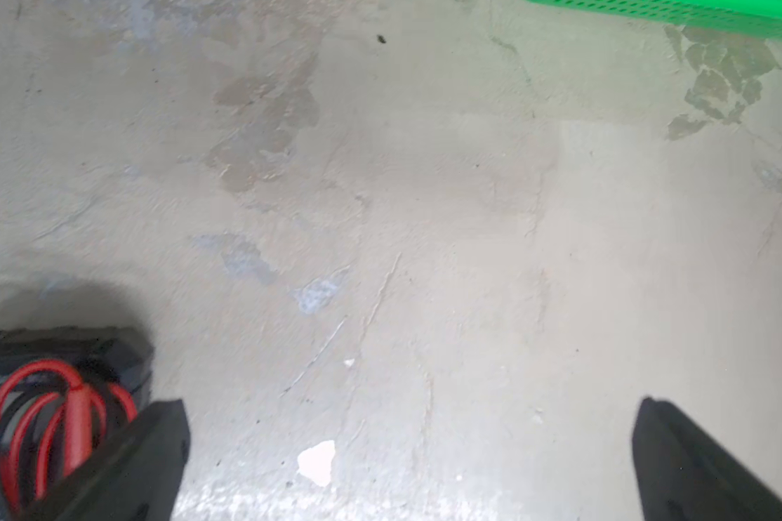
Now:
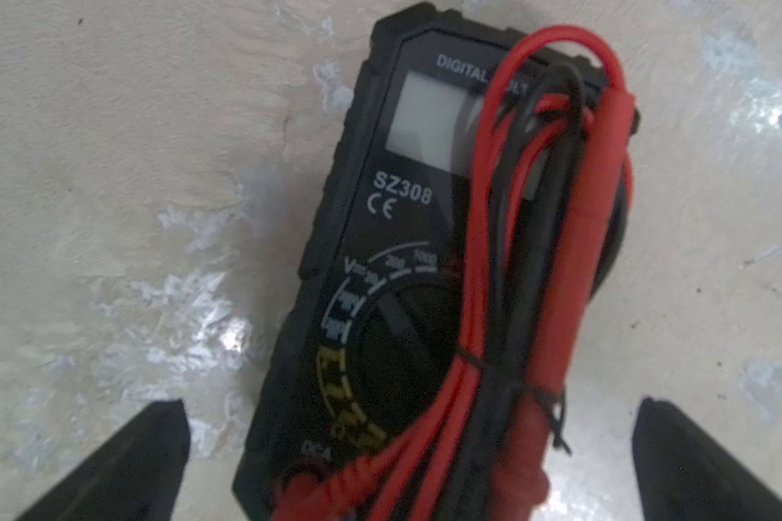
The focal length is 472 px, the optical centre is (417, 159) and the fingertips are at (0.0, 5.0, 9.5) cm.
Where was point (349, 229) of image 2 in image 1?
out of view
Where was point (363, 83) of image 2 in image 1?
out of view
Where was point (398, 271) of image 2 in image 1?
out of view
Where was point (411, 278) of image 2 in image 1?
out of view
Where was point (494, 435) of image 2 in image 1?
out of view
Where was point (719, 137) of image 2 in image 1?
[250, 319]
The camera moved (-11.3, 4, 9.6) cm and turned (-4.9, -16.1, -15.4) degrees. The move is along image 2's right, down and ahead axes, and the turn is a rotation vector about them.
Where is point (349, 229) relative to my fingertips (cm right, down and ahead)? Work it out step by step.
In image 1: out of view, so can't triangulate
Depth by eye ≈ 10.7 cm
Right of the camera = (x - centre x) * depth / focal length = (349 - 417) * 10.7 / 472 = -1.5 cm
Down from the camera = (y - centre y) * depth / focal length = (229 - 159) * 10.7 / 472 = 1.6 cm
Offset = (right, down, depth) - fingertips = (-1.5, 1.6, 10.7) - (0.0, 5.0, 9.5) = (-1.5, -3.4, 1.2) cm
Between the fingers? no
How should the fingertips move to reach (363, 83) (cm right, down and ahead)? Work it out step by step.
In image 1: out of view, so can't triangulate
Depth by eye ≈ 10.9 cm
Right of the camera ≈ -1.2 cm
Down from the camera ≈ -1.6 cm
Offset = (right, down, depth) - fingertips = (-1.2, -1.6, 10.9) - (0.0, 5.0, 9.5) = (-1.2, -6.6, 1.4) cm
Between the fingers? no
